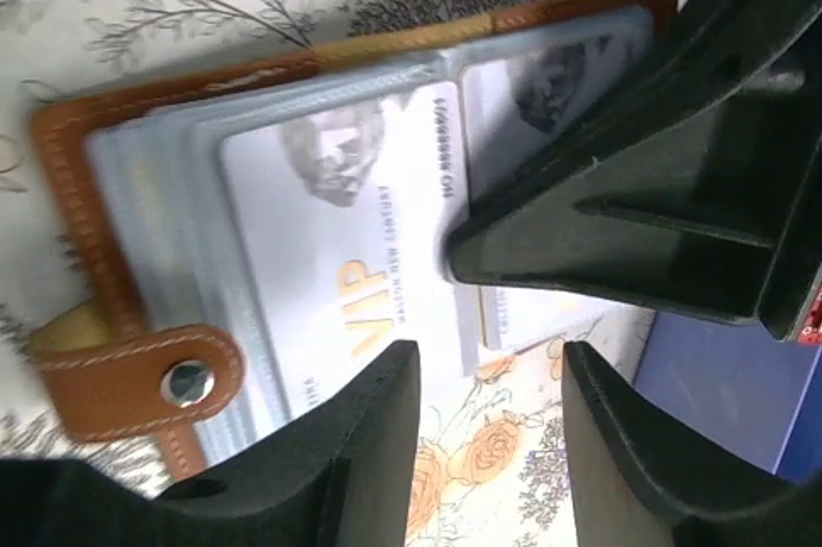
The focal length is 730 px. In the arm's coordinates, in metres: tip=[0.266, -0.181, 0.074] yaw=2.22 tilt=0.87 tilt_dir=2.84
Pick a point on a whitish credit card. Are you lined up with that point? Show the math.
Whitish credit card: pixel (341, 239)
Where the gripper would land if it went straight down: (369, 279)
Offset right in the image ≈ -0.006 m
Offset up in the image ≈ 0.012 m
Image right, in the arm's axes = (cos(yaw), sin(yaw)) = (cos(2.22), sin(2.22)) = (-0.605, 0.797)
Image up, in the arm's axes = (-sin(yaw), cos(yaw)) = (-0.797, -0.605)
Move = offset right · image right + offset up · image up = -0.006 · (-0.605, 0.797) + 0.012 · (-0.797, -0.605) = (-0.006, -0.012) m
Target = tip + move = (0.266, -0.181) + (-0.006, -0.012) = (0.260, -0.193) m
Length of the move = √((-0.006)² + (-0.012)²) = 0.013 m
Lined up (within 0.02 m)? 0.013 < 0.02, so yes
